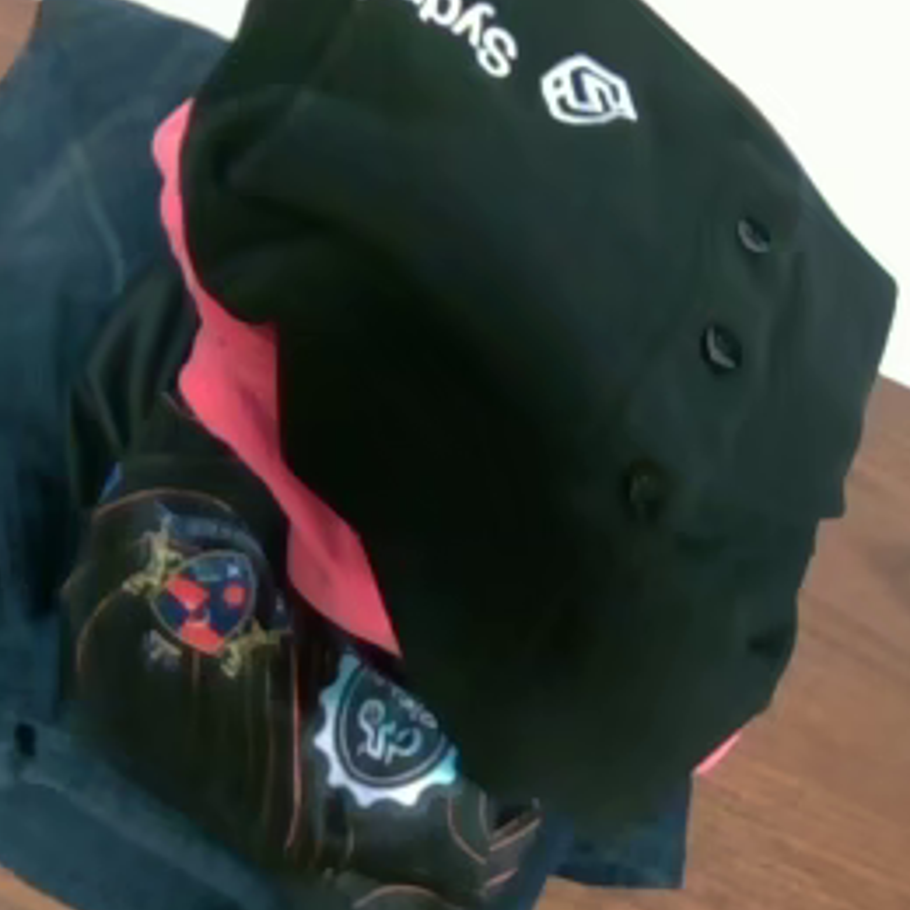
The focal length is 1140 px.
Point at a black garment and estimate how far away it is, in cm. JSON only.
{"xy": [537, 250], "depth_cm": 25.5}
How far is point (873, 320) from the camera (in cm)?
34.5
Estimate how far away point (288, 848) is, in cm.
33.5
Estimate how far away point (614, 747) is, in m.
0.312
